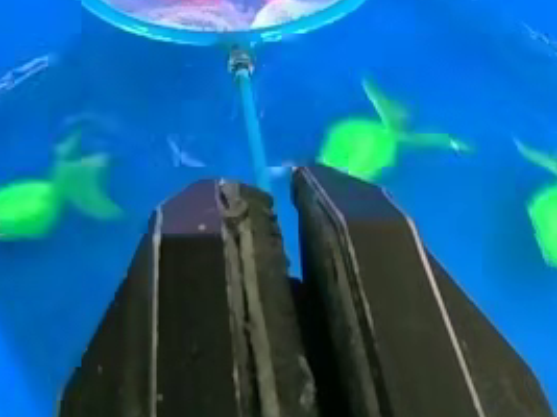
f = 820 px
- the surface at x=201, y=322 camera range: 6.6 cm
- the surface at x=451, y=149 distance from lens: 23.5 cm
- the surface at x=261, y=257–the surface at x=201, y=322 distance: 1.1 cm
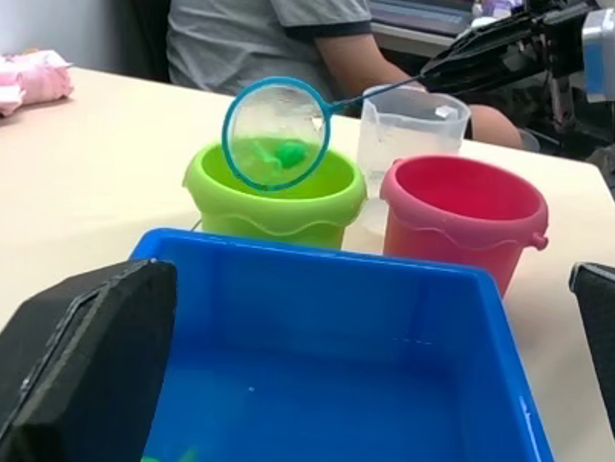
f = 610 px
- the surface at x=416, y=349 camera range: 33.9 cm
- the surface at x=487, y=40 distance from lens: 37.9 cm
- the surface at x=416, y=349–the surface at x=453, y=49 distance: 20.5 cm
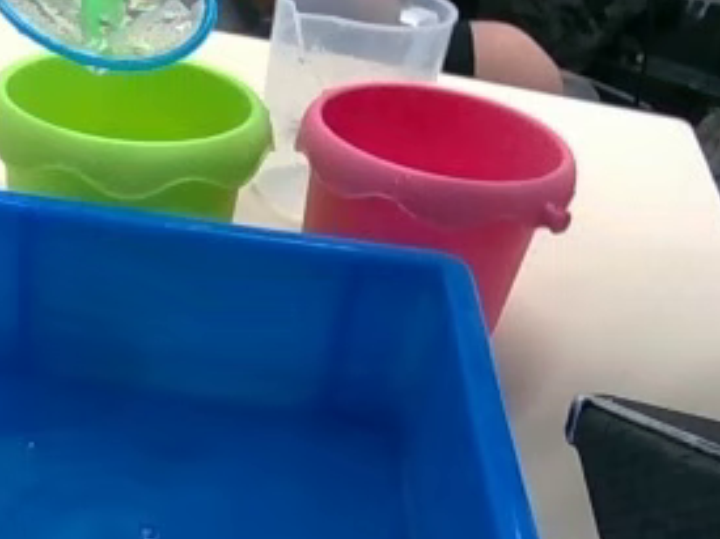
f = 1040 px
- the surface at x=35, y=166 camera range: 35.5 cm
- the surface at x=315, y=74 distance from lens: 46.6 cm
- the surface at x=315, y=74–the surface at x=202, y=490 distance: 21.2 cm
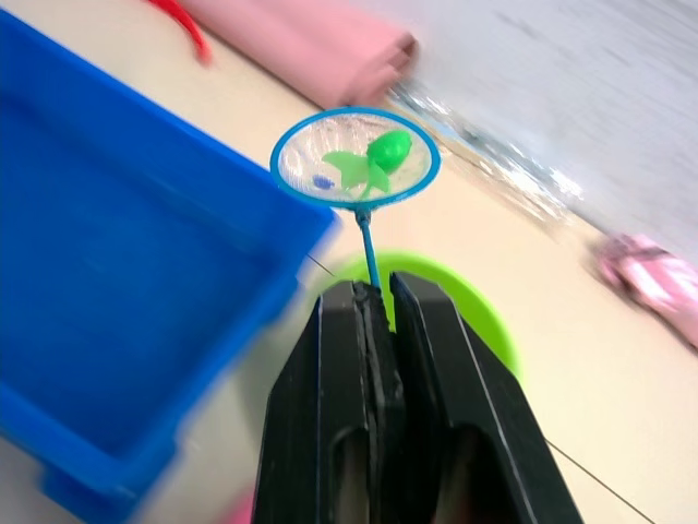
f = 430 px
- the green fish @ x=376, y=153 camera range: 18.6 cm
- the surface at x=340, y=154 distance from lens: 18.9 cm
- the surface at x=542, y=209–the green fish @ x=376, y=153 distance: 40.7 cm
